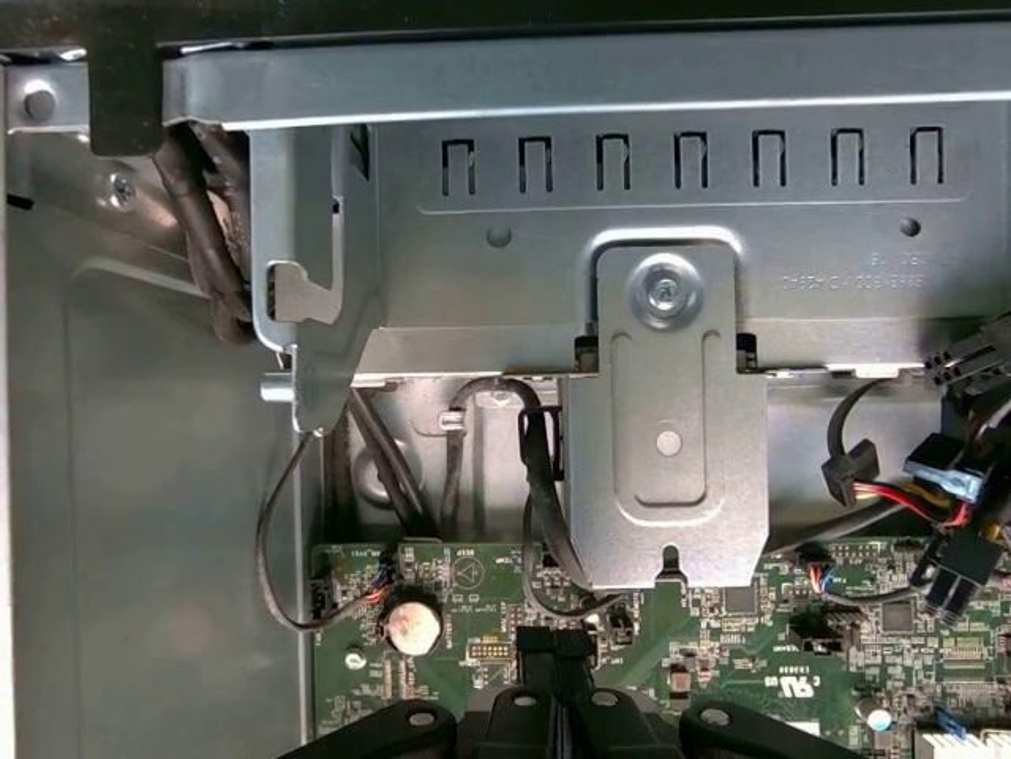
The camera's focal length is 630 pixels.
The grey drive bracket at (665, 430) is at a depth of 152 mm.
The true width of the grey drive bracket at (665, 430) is 48 mm.
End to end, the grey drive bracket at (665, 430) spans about 73 mm.
